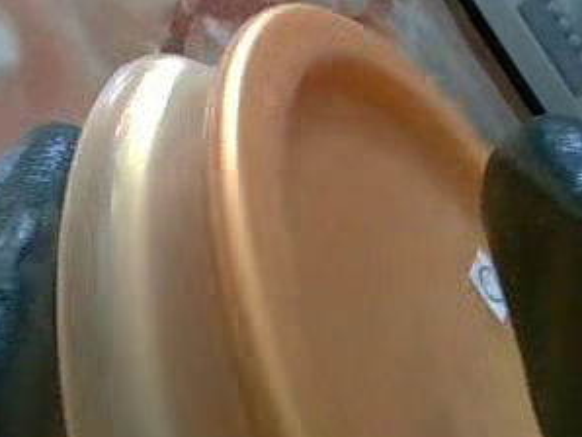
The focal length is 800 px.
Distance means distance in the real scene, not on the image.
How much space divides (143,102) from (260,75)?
1.6 centimetres

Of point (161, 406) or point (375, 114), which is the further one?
point (375, 114)

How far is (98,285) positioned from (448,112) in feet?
0.355

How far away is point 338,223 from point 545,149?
41 millimetres

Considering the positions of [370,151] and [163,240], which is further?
[370,151]

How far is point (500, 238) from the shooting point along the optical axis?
0.100 meters

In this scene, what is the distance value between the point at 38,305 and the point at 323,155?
6.8cm

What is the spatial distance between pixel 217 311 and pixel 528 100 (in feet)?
2.246

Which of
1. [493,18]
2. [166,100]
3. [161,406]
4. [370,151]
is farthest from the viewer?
[493,18]

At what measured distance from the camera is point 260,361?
2.73 inches

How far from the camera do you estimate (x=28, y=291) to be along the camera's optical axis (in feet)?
0.226

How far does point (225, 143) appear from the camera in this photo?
81mm

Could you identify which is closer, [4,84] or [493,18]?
[4,84]

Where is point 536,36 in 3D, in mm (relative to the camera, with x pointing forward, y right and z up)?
(683, 213, 159)

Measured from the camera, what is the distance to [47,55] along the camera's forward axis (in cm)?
16.6

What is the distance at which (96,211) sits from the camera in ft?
0.252

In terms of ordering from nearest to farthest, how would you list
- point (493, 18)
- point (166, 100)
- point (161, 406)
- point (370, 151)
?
point (161, 406) → point (166, 100) → point (370, 151) → point (493, 18)

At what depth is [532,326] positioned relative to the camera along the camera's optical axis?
0.294ft

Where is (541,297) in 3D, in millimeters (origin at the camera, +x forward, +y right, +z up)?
(86, 27, -8)

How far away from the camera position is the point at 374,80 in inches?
5.76

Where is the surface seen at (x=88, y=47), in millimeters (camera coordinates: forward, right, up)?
(180, -48, 40)

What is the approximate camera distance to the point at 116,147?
0.274 feet
